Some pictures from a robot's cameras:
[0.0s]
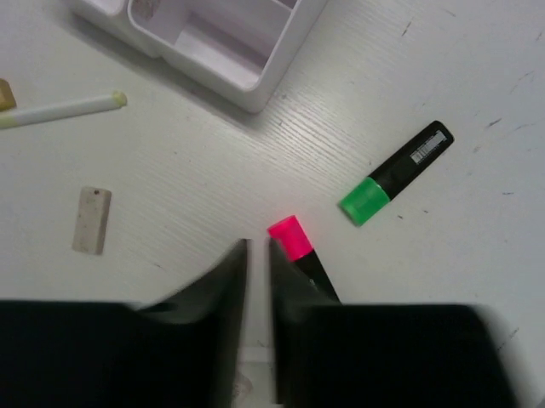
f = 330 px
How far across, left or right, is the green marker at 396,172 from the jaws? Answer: Around 10.4 cm right.
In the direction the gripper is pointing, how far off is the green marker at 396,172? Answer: The green marker at 396,172 is 10.9 cm ahead.
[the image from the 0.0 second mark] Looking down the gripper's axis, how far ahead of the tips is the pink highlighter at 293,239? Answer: Looks like 6.8 cm.
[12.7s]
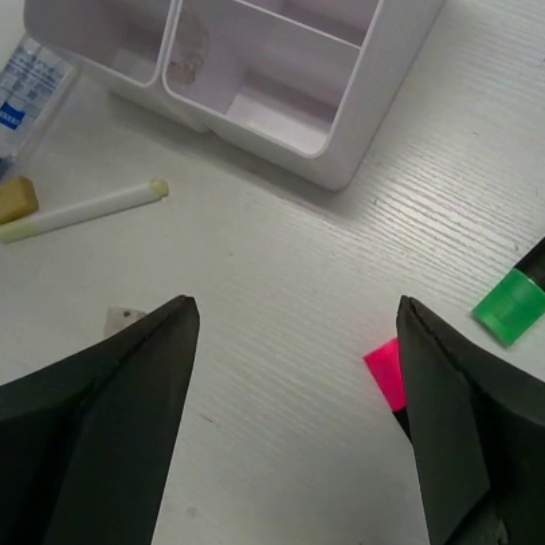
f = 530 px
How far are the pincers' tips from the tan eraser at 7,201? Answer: Close to 27.9 cm.
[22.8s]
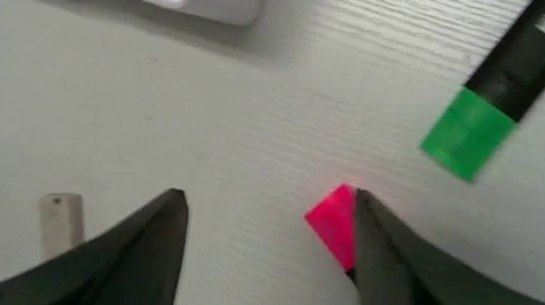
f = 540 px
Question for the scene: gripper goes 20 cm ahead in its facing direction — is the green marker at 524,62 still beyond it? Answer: no
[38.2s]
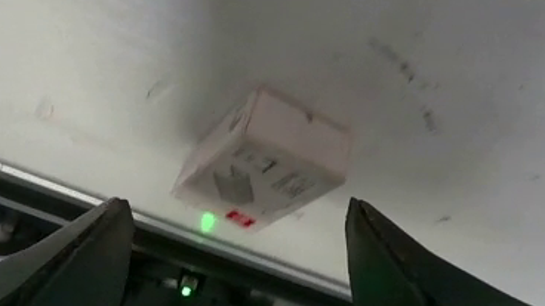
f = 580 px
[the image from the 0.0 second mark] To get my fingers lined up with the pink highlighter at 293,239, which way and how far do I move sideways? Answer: That's 2.3 cm right.
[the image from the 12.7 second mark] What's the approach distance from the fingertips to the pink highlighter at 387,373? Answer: Close to 4.3 cm.
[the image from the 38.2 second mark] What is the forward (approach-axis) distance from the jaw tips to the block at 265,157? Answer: Roughly 1.0 cm.
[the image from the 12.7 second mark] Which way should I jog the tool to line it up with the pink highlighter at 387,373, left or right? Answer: From what I can see, right.
